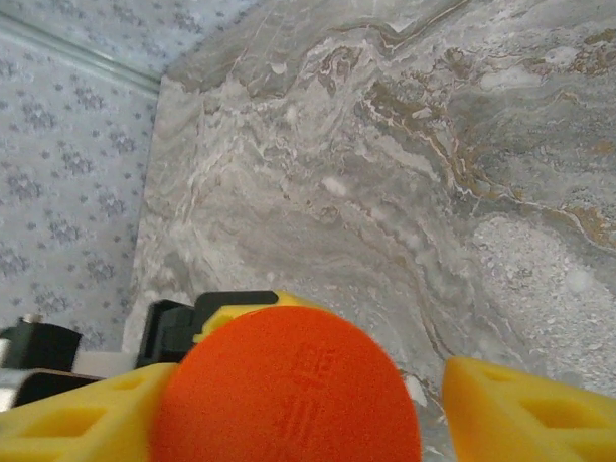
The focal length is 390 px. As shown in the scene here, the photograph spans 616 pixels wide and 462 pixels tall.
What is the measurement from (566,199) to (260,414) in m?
0.224

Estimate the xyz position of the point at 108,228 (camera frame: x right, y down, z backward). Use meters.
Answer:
(-0.351, -0.004, -0.687)

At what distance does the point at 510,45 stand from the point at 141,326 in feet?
1.888

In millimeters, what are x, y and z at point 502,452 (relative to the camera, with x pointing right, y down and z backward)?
(34, 38, -67)

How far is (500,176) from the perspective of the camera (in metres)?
0.252

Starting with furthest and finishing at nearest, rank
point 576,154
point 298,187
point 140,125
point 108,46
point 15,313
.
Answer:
1. point 140,125
2. point 108,46
3. point 15,313
4. point 298,187
5. point 576,154

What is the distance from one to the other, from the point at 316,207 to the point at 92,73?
1.809 ft

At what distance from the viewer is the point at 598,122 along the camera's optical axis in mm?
218

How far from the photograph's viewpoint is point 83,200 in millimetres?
661

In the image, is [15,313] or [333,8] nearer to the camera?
[333,8]

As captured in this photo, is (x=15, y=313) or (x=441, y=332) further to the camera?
(x=15, y=313)

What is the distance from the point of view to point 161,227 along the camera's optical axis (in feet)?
1.964

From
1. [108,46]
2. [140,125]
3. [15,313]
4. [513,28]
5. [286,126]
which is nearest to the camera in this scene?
[513,28]

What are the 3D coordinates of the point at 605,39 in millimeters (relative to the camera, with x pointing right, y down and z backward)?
(170, -109, -222)

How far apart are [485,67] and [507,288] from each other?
0.152 meters

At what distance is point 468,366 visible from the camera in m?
0.083

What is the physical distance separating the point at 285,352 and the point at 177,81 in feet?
2.180

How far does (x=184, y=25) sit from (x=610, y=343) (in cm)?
62.3

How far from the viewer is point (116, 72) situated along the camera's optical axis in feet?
2.278

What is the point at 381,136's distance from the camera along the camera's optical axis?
32.6 centimetres

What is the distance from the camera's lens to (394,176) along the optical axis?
12.25 inches

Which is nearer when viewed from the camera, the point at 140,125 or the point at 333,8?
the point at 333,8

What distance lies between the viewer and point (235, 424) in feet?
0.237
